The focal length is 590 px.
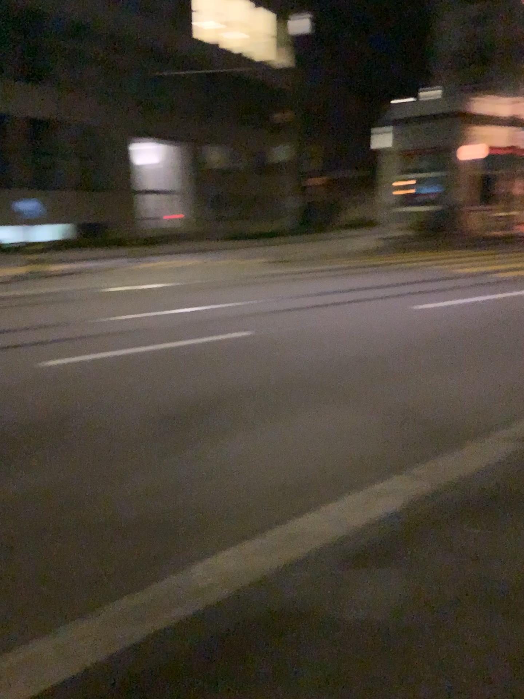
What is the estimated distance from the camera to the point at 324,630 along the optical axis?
2.25m

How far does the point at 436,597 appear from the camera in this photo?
7.87 ft

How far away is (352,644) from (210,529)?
118 centimetres

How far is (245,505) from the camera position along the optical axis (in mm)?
3451

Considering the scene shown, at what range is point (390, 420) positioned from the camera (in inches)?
182

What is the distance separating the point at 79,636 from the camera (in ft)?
7.56

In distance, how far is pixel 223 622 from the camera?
2.31 metres

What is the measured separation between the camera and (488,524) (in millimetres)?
2922

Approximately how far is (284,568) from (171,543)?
678mm

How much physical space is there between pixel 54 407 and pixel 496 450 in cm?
346

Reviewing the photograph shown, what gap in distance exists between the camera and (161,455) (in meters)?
4.16

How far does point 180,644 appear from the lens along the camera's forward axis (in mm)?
2211

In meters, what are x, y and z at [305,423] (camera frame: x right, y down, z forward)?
(0.36, 0.65, 4.66)

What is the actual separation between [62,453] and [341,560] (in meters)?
2.31

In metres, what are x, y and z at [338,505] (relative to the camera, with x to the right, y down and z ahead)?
(0.43, 0.91, 3.26)

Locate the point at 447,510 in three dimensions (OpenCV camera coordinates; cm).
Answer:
(98, 89, 309)

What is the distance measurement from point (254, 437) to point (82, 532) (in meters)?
1.62
